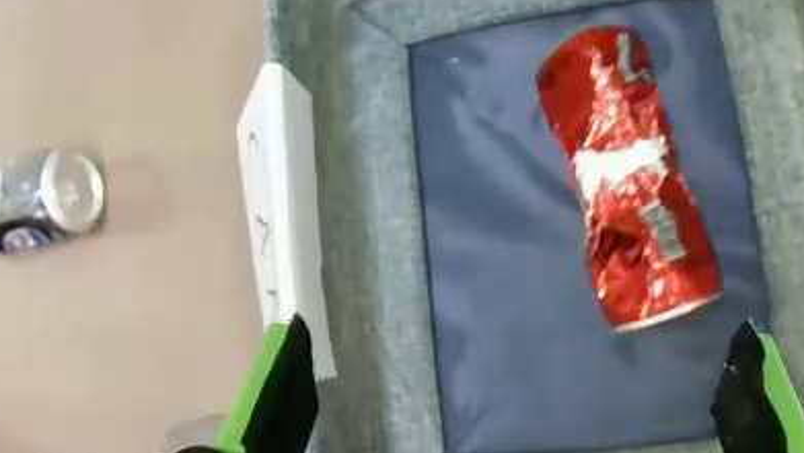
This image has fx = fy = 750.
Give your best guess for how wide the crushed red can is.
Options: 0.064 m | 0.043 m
0.043 m

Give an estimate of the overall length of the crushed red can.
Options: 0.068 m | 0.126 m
0.126 m

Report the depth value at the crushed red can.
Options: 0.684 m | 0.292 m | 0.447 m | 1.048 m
0.292 m

